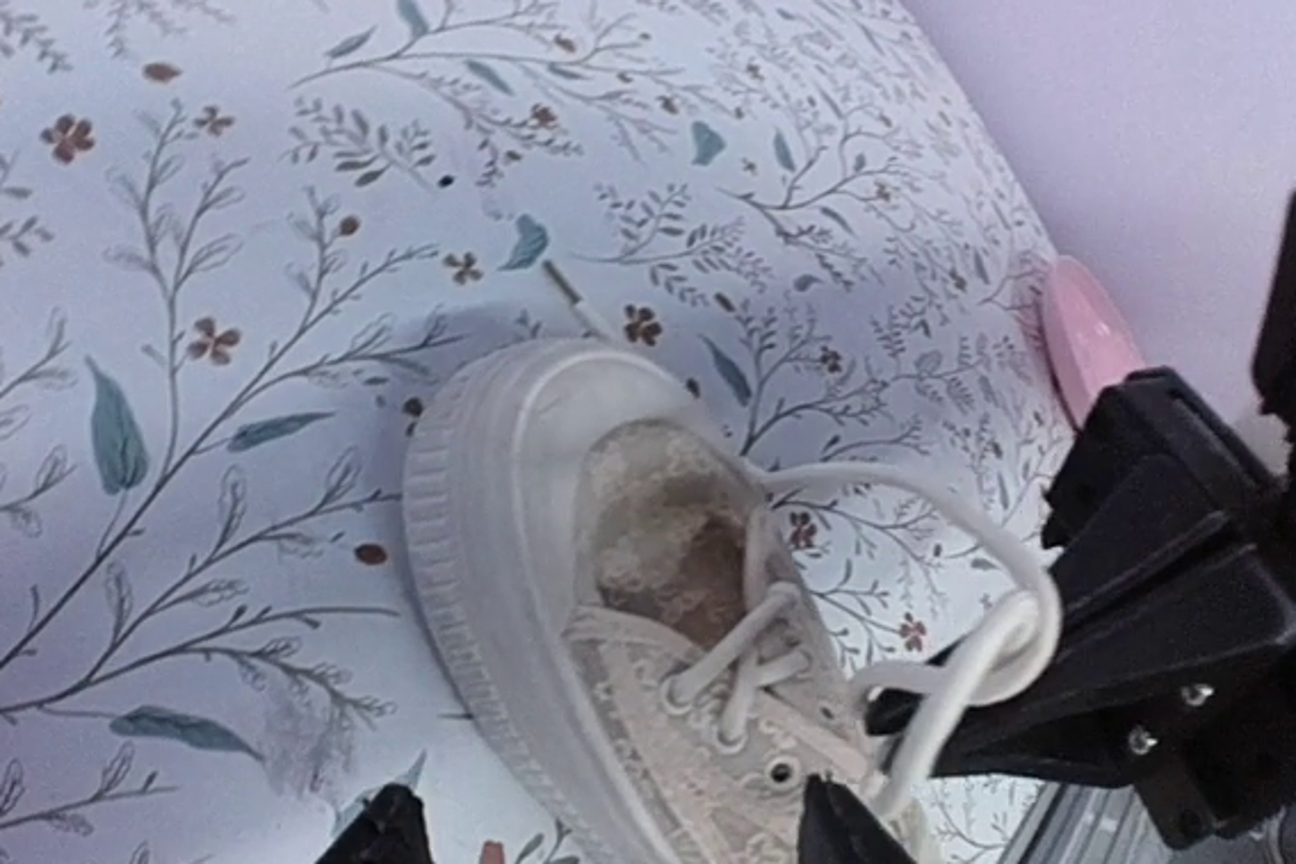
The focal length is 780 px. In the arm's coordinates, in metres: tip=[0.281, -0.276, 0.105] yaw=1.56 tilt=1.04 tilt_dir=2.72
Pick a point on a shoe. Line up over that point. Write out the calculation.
Shoe: at (626, 735)
Spot straight below the gripper: (381, 796)
Offset right in the picture: about 0.038 m
Offset up in the picture: about 0.016 m
Picture right, in the arm's axes = (cos(yaw), sin(yaw)) = (cos(1.56), sin(1.56)) = (0.011, 1.000)
Picture up, in the arm's axes = (-sin(yaw), cos(yaw)) = (-1.000, 0.011)
Move = offset right * picture right + offset up * picture up = 0.038 * (0.011, 1.000) + 0.016 * (-1.000, 0.011) = (-0.016, 0.038) m
Goal = tip + move = (0.281, -0.276) + (-0.016, 0.038) = (0.265, -0.238) m
Distance to move = sqrt((-0.016)^2 + 0.038^2) = 0.041 m
Lined up before moving (within 0.02 m)? 0.041 >= 0.02, so no
